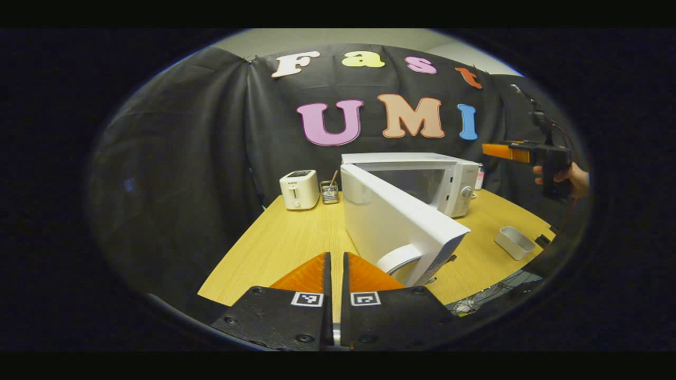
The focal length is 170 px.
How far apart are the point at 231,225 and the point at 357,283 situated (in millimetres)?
792

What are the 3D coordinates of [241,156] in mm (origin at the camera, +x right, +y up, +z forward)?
(-468, 202, 713)

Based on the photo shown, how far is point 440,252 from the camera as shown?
104 millimetres

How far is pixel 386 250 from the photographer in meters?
0.20

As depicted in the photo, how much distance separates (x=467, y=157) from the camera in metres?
0.74

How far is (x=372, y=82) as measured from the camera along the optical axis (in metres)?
0.62

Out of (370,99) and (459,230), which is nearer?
(459,230)

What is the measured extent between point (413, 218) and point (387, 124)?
0.71 meters

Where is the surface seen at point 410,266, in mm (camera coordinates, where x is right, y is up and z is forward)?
(72, -83, 141)

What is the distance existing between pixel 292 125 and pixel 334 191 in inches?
15.99

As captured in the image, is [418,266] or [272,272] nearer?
[418,266]

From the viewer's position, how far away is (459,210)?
17.71 inches

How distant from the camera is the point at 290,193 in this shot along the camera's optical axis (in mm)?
621

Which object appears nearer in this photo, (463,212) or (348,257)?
(348,257)

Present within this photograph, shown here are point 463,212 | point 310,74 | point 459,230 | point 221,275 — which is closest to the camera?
point 459,230

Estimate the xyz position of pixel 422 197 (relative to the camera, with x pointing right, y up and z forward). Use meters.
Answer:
(0.311, -0.019, 0.560)

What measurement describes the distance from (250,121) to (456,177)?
2.906 feet

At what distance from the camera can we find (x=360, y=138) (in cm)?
74.4

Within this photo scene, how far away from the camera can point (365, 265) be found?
0.12 metres

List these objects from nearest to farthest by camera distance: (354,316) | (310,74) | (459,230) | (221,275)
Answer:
(354,316) → (459,230) → (221,275) → (310,74)

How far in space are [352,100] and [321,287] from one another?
2.613 ft

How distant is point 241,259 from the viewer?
374 millimetres

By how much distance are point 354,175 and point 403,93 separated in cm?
66.5
